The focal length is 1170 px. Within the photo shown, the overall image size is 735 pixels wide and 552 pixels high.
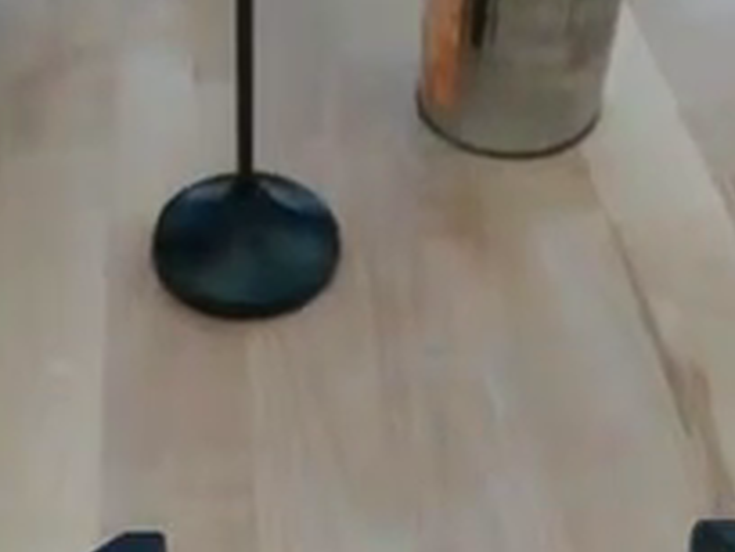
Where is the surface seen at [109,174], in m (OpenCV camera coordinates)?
(-0.102, -0.039, 0.462)

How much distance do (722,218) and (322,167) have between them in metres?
0.155

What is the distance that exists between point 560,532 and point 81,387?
162mm

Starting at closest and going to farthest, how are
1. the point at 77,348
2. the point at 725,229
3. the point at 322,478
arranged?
the point at 322,478 < the point at 77,348 < the point at 725,229

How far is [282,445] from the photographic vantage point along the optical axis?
370mm

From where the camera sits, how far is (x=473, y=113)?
0.467 meters

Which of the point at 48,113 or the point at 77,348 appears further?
the point at 48,113

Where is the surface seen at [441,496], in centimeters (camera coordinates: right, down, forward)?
(2.2, 6.8, 35.8)

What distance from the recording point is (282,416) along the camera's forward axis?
379mm

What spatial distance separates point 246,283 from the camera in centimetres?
40.9

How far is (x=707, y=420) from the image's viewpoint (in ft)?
1.255

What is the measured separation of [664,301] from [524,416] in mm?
76

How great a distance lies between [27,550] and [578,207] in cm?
24.0

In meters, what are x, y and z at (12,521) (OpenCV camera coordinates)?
(-0.109, 0.075, 0.347)

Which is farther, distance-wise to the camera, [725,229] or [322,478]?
[725,229]

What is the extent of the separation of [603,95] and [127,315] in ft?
0.738

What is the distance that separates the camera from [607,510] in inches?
14.01

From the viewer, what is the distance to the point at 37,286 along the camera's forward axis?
1.372 feet

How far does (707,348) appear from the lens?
40.5 cm

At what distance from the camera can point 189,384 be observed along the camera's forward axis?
0.387 metres

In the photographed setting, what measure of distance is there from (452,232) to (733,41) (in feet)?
0.599

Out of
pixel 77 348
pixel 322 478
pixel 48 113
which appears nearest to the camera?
pixel 322 478
